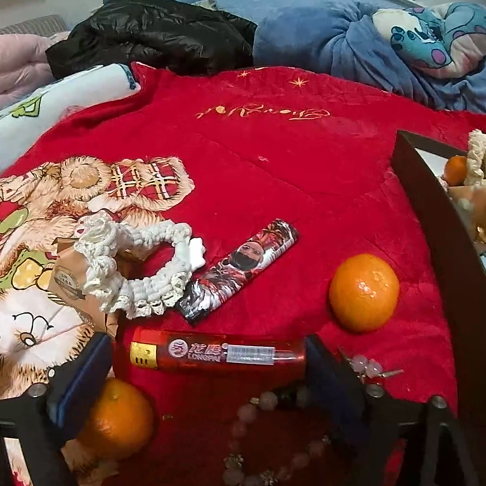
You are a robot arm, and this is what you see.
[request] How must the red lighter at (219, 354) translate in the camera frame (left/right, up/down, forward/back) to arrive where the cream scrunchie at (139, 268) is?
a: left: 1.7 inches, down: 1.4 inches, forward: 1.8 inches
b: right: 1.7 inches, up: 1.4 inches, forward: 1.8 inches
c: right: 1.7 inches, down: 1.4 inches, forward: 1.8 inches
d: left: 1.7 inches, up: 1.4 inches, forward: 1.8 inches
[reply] d
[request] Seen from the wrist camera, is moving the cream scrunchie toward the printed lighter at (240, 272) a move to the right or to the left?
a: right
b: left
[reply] a
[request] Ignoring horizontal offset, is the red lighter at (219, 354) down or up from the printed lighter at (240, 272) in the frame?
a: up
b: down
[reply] b
